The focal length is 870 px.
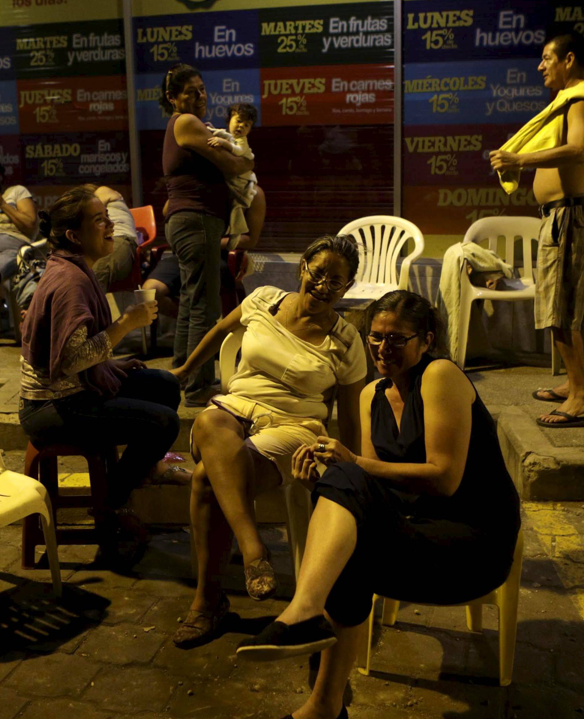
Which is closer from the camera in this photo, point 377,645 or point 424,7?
point 377,645

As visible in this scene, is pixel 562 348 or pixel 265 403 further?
pixel 562 348

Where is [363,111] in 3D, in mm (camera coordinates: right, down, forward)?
(550, -1918, 6625)

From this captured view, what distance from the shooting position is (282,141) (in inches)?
269

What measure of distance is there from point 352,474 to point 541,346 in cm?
423

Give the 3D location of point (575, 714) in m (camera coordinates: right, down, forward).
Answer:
(0.88, 1.10, 2.70)

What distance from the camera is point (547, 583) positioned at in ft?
11.6

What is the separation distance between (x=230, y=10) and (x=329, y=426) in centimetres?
368

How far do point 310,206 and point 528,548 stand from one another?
3.76m

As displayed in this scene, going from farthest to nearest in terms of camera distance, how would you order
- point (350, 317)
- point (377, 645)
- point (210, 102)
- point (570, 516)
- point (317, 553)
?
point (210, 102), point (350, 317), point (570, 516), point (377, 645), point (317, 553)

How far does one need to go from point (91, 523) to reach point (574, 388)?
106 inches

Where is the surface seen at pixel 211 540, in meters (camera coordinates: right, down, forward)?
(-0.30, 0.66, 3.19)

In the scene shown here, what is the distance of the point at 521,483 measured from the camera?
4.39 meters

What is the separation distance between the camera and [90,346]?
11.2 ft

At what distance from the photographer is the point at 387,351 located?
2.77 metres

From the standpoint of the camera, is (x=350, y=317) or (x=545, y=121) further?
(x=350, y=317)

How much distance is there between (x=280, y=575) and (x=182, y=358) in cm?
200

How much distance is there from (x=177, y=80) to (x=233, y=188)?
0.76 m

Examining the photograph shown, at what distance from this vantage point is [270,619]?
3.30 meters

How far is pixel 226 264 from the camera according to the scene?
19.0 feet

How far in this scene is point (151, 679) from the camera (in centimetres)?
293

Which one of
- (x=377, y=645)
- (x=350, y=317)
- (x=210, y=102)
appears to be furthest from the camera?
(x=210, y=102)

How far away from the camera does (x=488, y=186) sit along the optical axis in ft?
21.5
